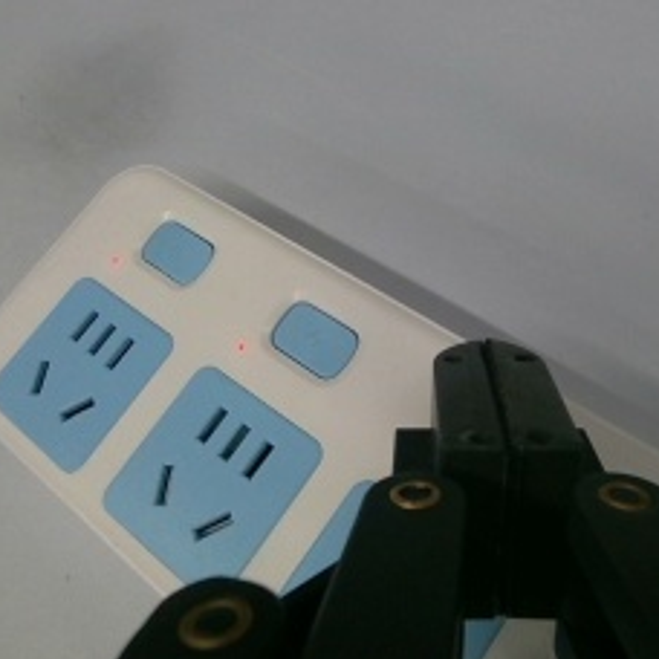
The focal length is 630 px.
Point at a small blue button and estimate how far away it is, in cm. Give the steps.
Pixel: (177, 252)
Endpoints: (165, 272), (193, 231)
Size in the image = √((193 − 165)² + (272 − 231)²) = 50 px
Real size ≈ 1.1 cm
Depth = focal length × real size / size in the image = 630 × 1.1 / 50 = 13.9 cm
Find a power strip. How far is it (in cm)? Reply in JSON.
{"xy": [195, 374], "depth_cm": 12.7}
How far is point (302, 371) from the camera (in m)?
0.122
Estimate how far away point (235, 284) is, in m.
0.133
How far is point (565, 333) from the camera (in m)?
0.143
